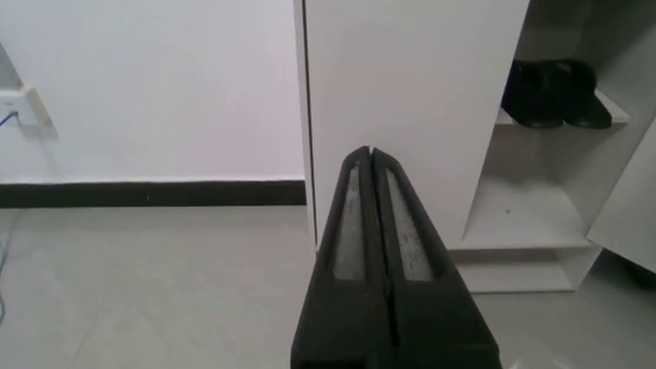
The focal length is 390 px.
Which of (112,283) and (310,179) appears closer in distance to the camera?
(310,179)

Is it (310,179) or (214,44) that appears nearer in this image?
(310,179)

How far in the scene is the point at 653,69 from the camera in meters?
0.384

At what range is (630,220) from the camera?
0.443 meters

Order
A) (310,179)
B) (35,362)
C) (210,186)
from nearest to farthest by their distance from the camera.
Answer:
(310,179), (35,362), (210,186)

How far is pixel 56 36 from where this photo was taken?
519 mm

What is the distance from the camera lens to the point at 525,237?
50.4cm

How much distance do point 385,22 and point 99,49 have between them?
419 mm

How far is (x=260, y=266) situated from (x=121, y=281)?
204 mm

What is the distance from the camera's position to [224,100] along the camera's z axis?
1.868ft

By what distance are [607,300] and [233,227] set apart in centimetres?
58.5

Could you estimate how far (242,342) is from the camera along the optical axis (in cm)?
51.5

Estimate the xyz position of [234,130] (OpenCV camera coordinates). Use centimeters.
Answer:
(-14.3, -8.2, 59.8)

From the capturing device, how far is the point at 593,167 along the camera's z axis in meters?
0.481

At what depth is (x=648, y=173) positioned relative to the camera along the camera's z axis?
407mm

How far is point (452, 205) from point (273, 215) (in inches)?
12.73

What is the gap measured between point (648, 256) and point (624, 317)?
14.8cm

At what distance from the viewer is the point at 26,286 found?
58.0cm

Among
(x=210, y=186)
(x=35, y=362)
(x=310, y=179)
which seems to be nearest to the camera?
(x=310, y=179)

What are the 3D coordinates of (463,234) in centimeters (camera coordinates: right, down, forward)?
(16.8, 6.2, 48.1)

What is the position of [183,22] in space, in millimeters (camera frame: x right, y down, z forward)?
(-190, -212, 508)

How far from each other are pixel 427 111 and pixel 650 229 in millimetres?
306

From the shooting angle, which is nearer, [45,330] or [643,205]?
[643,205]
